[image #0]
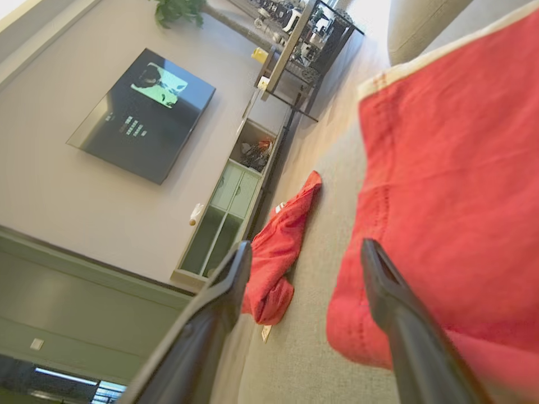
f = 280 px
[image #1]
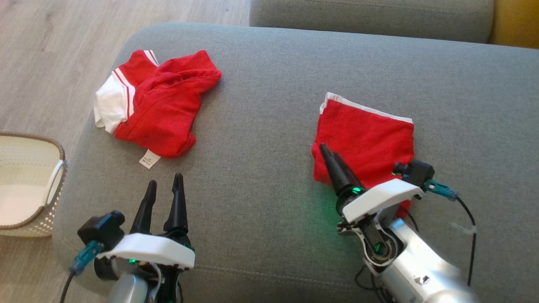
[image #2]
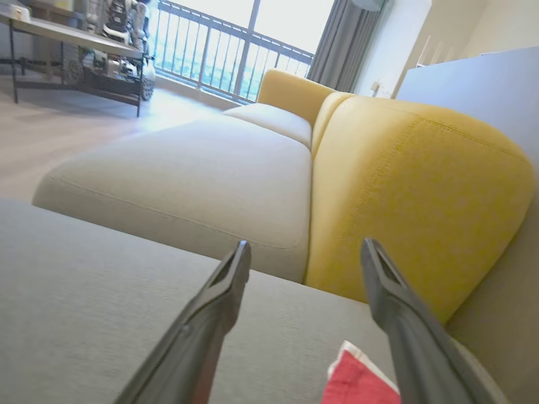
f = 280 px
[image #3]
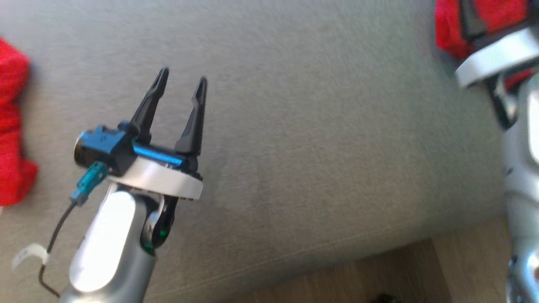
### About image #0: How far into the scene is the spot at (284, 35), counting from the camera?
The camera sees the spot at (284, 35) at a depth of 2.71 m.

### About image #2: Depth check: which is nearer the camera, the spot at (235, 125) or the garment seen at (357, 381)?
Comparing how far the spot at (235, 125) and the garment seen at (357, 381) are from the camera, the nearer is the garment seen at (357, 381).

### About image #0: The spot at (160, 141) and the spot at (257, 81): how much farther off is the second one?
The spot at (257, 81) is more remote from the camera than the spot at (160, 141) by 0.50 m.

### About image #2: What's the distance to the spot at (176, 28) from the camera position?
The camera sees the spot at (176, 28) at a depth of 3.65 m.

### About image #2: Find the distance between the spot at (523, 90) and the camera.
The camera is separated from the spot at (523, 90) by 0.55 m.

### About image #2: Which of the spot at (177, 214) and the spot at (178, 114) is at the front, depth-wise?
Of the spot at (177, 214) and the spot at (178, 114), nearest the camera position is the spot at (177, 214).

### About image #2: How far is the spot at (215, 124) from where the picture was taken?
The spot at (215, 124) lies at roughly 1.25 m from the camera.

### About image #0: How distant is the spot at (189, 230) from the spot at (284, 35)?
From the spot at (284, 35) to the spot at (189, 230) it is 2.01 m.

